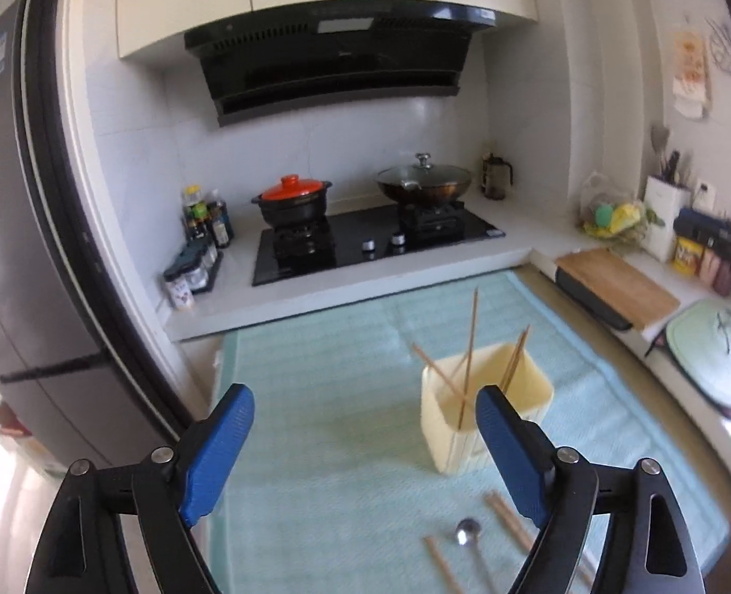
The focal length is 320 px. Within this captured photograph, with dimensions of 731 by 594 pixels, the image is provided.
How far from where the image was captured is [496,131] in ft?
3.742

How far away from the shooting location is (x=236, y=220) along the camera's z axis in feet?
3.822

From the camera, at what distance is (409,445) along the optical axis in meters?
0.461

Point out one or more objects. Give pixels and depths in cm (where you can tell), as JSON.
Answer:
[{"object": "metal spoon", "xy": [468, 533], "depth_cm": 31.2}, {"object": "cream utensil holder", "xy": [449, 436], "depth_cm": 35.5}, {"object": "teal mat", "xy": [345, 405], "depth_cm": 54.2}, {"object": "stove counter", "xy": [366, 270], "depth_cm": 81.6}, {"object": "red-lidded pot", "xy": [293, 199], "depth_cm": 85.4}, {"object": "fridge", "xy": [6, 249]}]

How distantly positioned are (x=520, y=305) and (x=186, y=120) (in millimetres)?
1241

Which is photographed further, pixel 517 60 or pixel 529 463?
pixel 517 60

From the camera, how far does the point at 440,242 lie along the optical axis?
903 mm

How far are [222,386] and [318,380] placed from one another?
0.677ft

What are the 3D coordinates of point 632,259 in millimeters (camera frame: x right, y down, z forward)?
(800, -116, 717)

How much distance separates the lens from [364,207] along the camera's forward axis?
1233mm

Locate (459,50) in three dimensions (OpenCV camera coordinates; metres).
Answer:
(0.326, -0.853, 0.837)

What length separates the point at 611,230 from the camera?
76.3cm

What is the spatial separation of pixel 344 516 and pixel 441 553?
14.4 cm

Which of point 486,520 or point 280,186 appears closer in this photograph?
point 486,520

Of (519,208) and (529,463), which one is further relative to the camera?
(519,208)

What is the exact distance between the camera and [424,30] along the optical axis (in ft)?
2.485

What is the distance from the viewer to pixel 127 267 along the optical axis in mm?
573

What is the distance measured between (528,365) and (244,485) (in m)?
0.465
